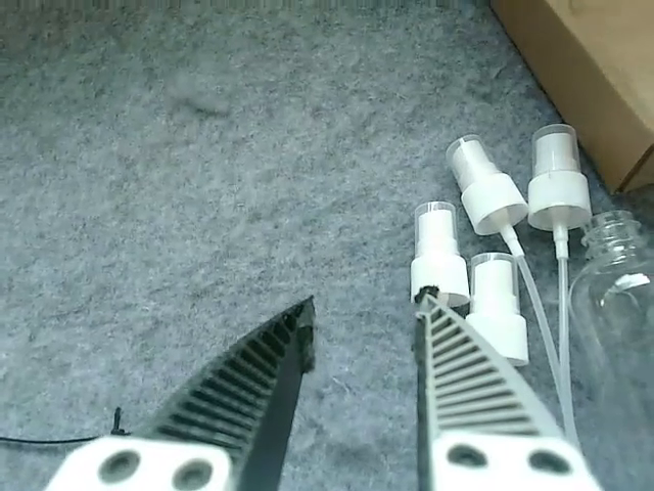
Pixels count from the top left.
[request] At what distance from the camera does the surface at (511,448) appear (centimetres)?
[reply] Roughly 7.5 cm.
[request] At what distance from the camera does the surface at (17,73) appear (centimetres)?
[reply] Roughly 30.1 cm.
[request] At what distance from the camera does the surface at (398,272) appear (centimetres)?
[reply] Roughly 20.5 cm.
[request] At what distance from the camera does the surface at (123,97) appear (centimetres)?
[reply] Roughly 27.5 cm.
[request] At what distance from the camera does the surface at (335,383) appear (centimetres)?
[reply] Roughly 19.3 cm.
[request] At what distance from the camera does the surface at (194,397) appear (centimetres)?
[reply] Roughly 9.4 cm.
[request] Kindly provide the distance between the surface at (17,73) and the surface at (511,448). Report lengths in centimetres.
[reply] Roughly 35.5 cm.
